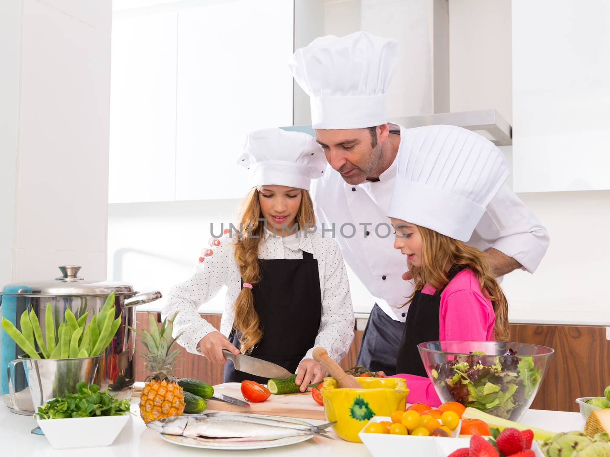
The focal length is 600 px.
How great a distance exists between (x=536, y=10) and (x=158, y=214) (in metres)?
2.19

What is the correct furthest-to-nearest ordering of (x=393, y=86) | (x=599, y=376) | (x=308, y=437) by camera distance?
(x=393, y=86) → (x=599, y=376) → (x=308, y=437)

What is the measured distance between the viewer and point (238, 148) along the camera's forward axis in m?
2.88

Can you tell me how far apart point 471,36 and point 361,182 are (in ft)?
5.12

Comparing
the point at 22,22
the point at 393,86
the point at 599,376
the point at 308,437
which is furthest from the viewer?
the point at 393,86

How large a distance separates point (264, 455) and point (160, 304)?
7.79 feet

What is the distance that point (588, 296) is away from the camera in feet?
8.53

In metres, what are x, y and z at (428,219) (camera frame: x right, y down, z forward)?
(0.26, -0.02, 1.27)

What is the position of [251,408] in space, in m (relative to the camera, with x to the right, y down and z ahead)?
(-0.09, 0.31, 1.03)

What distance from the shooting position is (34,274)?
1.36m

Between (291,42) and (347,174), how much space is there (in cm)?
141

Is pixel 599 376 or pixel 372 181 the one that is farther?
pixel 599 376

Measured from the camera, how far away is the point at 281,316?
5.24 ft

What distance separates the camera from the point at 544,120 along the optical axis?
238 centimetres

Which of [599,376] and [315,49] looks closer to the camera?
[315,49]

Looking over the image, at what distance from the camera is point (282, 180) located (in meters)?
1.61

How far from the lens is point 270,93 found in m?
2.81

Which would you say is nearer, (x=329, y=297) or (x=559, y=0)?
(x=329, y=297)

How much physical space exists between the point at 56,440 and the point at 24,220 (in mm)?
700

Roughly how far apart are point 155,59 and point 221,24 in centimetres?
40

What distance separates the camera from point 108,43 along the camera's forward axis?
1.59 meters

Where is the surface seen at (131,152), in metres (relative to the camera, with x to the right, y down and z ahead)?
(-0.89, -0.39, 3.09)

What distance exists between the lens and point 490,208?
5.05 feet
